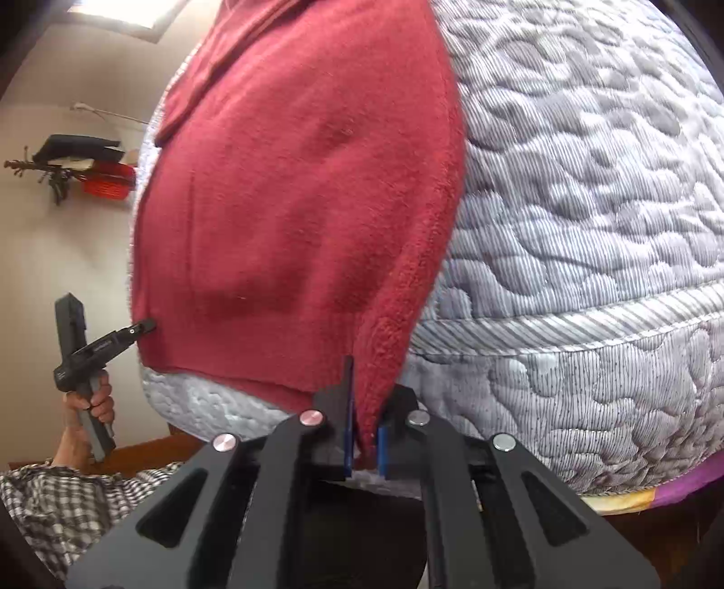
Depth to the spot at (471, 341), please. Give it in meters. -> It's 0.123 m away.
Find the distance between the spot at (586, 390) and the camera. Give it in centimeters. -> The camera is 9.1 cm from the spot at (586, 390).
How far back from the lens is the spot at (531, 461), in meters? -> Estimated at 0.055 m.
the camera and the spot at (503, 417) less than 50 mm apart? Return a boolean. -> False
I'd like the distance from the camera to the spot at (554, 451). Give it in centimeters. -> Estimated at 10.1 cm.
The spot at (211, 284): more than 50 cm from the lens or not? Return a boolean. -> False
